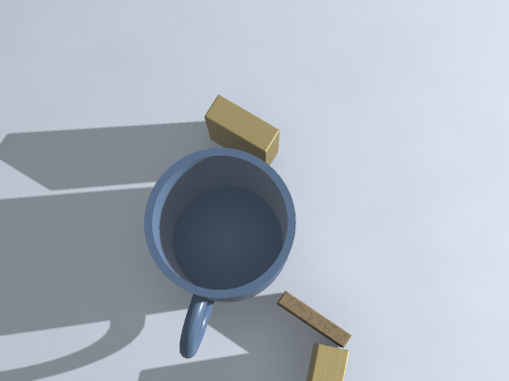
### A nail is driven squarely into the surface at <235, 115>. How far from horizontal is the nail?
90 degrees.

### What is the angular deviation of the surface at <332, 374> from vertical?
90 degrees.

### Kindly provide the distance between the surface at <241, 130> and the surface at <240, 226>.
8 centimetres.

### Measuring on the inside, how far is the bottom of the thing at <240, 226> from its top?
10 centimetres.

